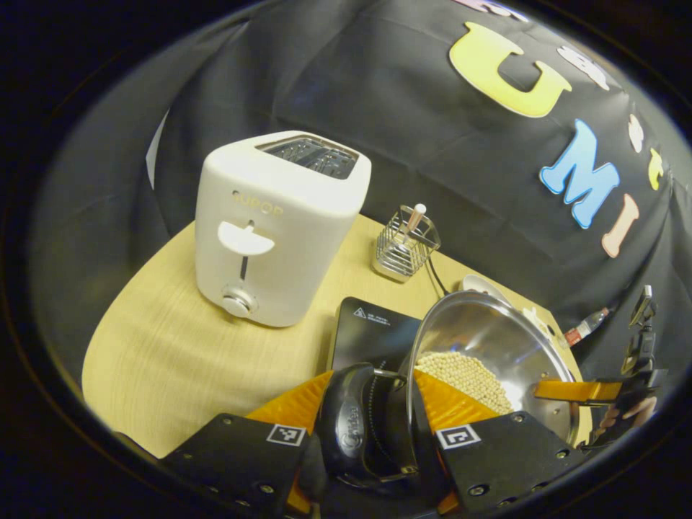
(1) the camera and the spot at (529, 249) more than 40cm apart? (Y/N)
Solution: Y
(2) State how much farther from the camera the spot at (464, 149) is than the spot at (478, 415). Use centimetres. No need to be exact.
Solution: In this image, the spot at (464, 149) is behind the spot at (478, 415) by roughly 34cm.
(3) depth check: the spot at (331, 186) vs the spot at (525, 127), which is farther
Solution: Depth comparison of the spot at (331, 186) and the spot at (525, 127): the farther is the spot at (525, 127).
